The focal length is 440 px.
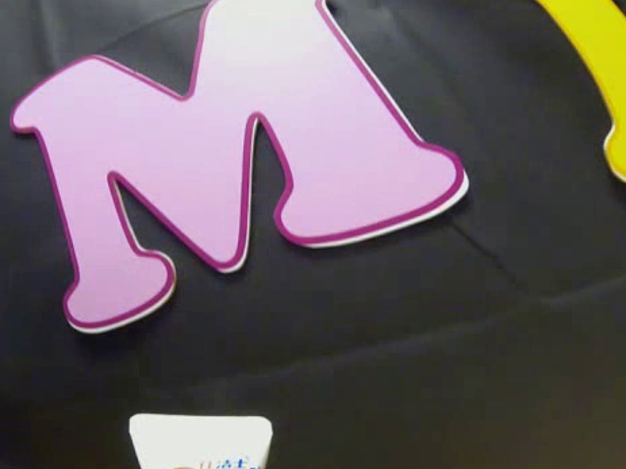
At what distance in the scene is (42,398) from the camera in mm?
356

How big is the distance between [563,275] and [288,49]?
0.977 ft

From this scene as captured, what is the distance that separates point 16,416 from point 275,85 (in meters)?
0.473

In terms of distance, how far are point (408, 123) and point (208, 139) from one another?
15.8cm

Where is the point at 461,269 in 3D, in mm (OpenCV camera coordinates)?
(114, 24, 318)

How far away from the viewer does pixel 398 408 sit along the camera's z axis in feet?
1.049

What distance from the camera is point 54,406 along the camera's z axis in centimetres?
35.5

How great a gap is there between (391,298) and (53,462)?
1.395ft

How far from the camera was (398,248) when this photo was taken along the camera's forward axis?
32.3 centimetres

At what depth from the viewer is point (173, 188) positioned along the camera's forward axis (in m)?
0.342

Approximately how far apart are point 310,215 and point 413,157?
0.313 feet

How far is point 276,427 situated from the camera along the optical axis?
1.084ft

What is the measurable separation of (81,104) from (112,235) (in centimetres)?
15.7

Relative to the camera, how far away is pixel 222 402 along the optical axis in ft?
1.103

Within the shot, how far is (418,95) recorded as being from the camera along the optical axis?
33.1cm

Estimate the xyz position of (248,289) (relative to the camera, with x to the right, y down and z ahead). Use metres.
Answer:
(-0.050, 0.049, 0.333)

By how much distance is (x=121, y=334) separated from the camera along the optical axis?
343 millimetres

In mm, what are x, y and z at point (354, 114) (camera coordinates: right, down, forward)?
(37, -108, 332)
